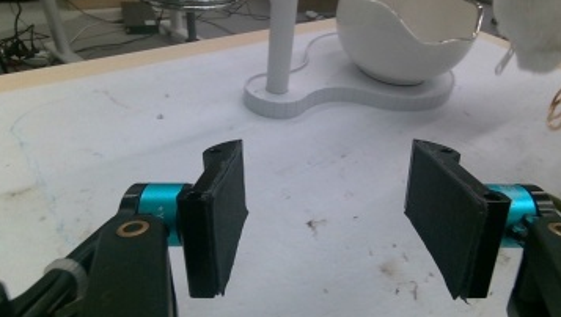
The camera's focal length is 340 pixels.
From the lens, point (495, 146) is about 299 mm away.
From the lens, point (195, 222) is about 77 mm away.
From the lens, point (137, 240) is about 66 mm away.
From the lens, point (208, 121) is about 287 mm away.
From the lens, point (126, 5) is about 2156 mm away.
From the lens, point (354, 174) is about 251 mm away.
